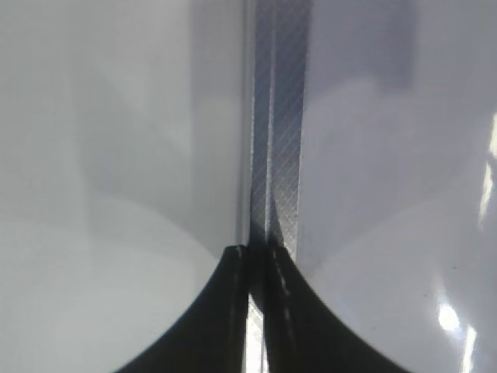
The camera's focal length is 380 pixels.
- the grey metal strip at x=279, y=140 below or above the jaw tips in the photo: above
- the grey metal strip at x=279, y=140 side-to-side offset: 0.006 metres to the right
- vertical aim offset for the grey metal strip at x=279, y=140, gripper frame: 0.044 metres up
